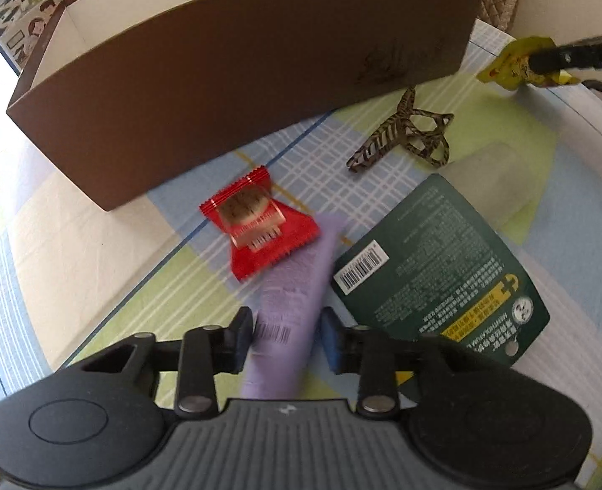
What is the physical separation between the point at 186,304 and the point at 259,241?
0.205 ft

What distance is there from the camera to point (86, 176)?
0.546 feet

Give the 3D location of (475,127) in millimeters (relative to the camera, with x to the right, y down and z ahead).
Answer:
(148, -97, 220)

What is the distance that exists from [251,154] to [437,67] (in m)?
0.185

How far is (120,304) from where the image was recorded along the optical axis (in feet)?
0.599

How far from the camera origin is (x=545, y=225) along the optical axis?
181mm

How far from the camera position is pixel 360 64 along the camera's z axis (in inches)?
7.70

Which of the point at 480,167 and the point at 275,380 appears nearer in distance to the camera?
the point at 275,380

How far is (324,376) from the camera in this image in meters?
0.160

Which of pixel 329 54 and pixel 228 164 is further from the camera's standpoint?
pixel 228 164

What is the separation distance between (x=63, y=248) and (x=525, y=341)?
323mm

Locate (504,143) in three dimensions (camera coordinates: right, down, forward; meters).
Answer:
(0.157, -0.076, 0.194)

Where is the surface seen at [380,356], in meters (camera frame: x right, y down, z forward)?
(0.023, 0.032, 0.084)

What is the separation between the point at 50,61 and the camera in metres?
0.151

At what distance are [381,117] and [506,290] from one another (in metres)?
0.161

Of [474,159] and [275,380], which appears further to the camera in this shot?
[474,159]

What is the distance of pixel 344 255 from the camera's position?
179mm

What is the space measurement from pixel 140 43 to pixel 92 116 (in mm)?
51

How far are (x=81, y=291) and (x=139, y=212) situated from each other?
75 mm

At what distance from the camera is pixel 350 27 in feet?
0.531

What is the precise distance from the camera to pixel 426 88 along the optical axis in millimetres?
239
